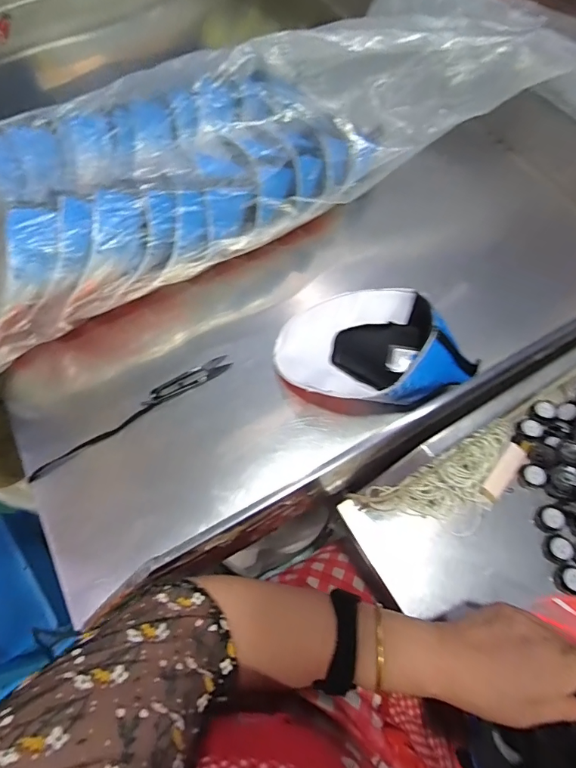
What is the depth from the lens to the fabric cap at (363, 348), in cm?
49.4
